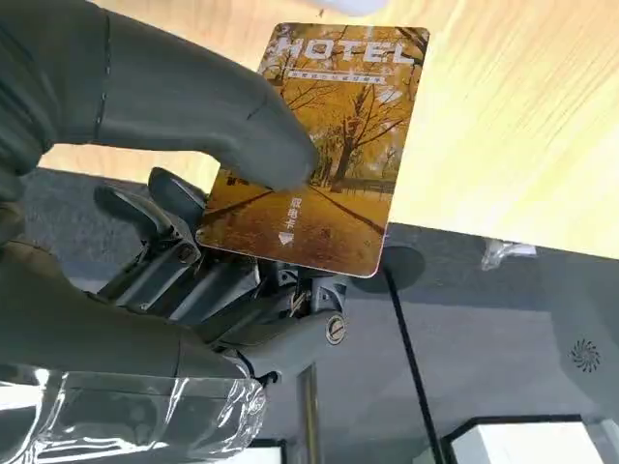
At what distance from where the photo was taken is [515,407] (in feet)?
10.075

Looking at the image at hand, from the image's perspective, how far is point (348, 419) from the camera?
2945 millimetres

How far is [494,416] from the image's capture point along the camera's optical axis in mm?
3155

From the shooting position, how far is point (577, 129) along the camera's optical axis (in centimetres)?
26.6

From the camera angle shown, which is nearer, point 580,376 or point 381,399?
point 580,376

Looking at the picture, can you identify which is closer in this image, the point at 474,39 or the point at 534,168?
the point at 474,39

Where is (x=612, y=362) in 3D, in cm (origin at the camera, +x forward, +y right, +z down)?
(108.1, 79.4, 34.1)

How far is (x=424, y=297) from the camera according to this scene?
1853mm

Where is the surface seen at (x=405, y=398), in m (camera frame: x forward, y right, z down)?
(2.801, 0.647, 1.125)

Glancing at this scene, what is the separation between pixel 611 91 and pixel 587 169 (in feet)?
0.206

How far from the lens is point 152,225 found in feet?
0.509

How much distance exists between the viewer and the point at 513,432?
3016mm

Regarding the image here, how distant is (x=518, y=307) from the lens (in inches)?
79.63

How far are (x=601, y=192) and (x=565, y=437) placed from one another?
357.0cm

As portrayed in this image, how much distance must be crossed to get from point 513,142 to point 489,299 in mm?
1845

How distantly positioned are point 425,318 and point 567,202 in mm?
1771

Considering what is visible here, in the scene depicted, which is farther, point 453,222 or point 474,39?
point 453,222

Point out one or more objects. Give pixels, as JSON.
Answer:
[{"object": "hotel card", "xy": [326, 144]}]
